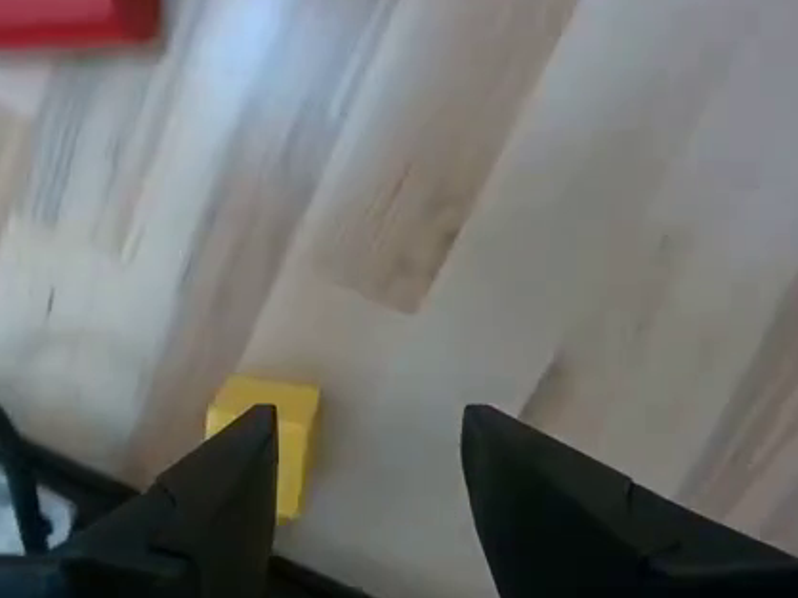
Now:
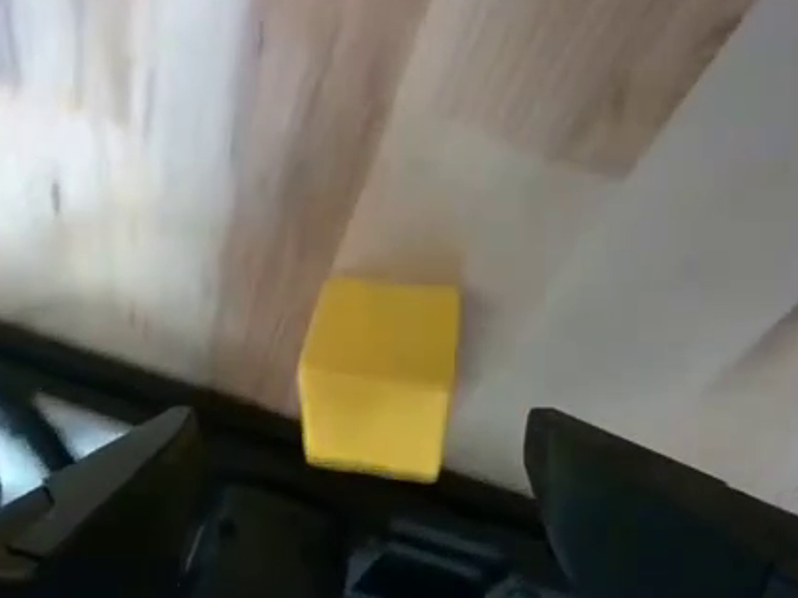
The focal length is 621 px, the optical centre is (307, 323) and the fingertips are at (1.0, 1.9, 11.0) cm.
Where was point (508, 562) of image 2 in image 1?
out of view
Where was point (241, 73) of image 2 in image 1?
[196, 238]
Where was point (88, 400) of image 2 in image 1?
[42, 472]
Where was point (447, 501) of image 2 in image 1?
[303, 585]
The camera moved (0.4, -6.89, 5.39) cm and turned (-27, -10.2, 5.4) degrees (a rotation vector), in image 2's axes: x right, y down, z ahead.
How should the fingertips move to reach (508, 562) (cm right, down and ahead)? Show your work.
Match in image 1: out of view, so can't triangulate
Estimated depth ≈ 17.4 cm
Right of the camera = (x - centre x) * depth / focal length = (508 - 307) * 17.4 / 621 = 5.6 cm
Down from the camera = (y - centre y) * depth / focal length = (562 - 323) * 17.4 / 621 = 6.7 cm
Offset = (right, down, depth) - fingertips = (5.6, 6.7, 17.4) - (1.0, 1.9, 11.0) = (4.6, 4.8, 6.4) cm
Between the fingers? no
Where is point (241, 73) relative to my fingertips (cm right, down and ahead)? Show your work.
Match in image 1: (196, 238)
Lens distortion: small
Corrected for the turn = (196, 238) rotated by (27, 10.2, -5.4) degrees = (274, -95)
Shift in y = -95 - 73 = -168 px
Pixels from centre = -95 - 323 = -418 px
Depth = (focal length * move down - pixels from centre * move ahead) / shift = (621 * (-6.89) - (-418) * 5.39) / (-168) = (-4278.69 - (-2253.02)) / (-168) = -2025.67 / (-168) = 12.1 cm
Right of the camera = (x - centre x) * depth / focal length = (241 - 307) * 12.1 / 621 = -1.3 cm
Down from the camera = (y - centre y) * depth / focal length = (73 - 323) * 12.1 / 621 = -4.9 cm
Offset = (right, down, depth) - fingertips = (-1.3, -4.9, 12.1) - (1.0, 1.9, 11.0) = (-2.3, -6.8, 1.1) cm
Between the fingers? no
